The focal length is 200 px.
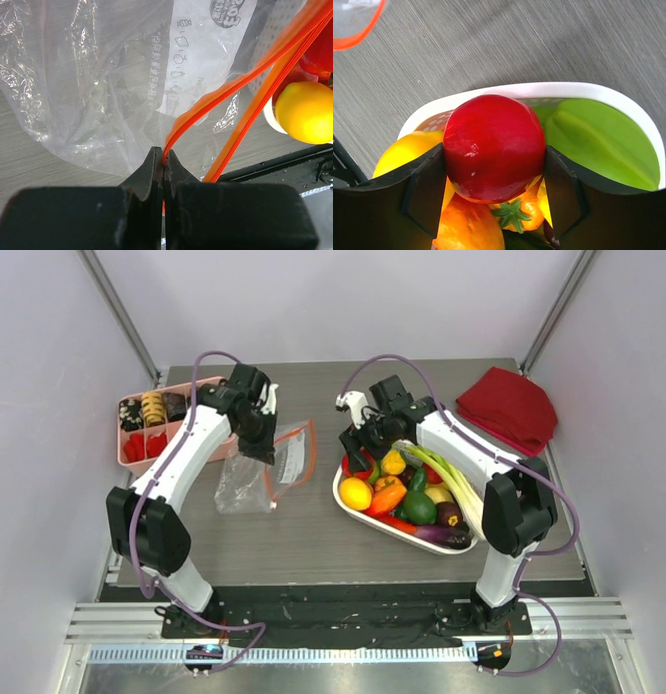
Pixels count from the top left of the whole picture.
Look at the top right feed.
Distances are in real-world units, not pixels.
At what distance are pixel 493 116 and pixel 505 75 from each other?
0.137m

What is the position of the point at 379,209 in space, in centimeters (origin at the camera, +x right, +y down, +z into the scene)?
(-3.7, 2.6, 6.1)

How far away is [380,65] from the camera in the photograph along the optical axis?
274mm

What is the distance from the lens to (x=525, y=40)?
23.5 cm

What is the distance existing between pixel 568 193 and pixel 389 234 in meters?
0.074

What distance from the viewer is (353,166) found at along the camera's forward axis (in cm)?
33.3

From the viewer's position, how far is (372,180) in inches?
3.16

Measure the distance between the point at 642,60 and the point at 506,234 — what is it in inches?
9.65

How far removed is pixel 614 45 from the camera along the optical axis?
22.0 centimetres

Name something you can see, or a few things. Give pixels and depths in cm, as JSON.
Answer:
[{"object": "white basket", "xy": [552, 90], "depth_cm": 15.8}, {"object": "orange fruit", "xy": [469, 229], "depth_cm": 18.2}, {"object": "green fruit", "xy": [598, 141], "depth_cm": 13.8}, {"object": "yellow fruit", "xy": [406, 153], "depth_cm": 15.2}, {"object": "round red fruit", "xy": [492, 148], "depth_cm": 11.8}]

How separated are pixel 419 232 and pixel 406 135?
0.093 m

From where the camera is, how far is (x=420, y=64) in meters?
0.263

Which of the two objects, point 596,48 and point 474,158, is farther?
point 596,48

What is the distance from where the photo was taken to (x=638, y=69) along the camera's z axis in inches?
8.72

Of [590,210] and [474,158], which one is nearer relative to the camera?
[590,210]

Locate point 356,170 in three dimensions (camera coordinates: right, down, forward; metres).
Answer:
(-0.237, 0.076, 0.333)

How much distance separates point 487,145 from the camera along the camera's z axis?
11.8 cm

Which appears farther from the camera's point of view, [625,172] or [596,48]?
[596,48]
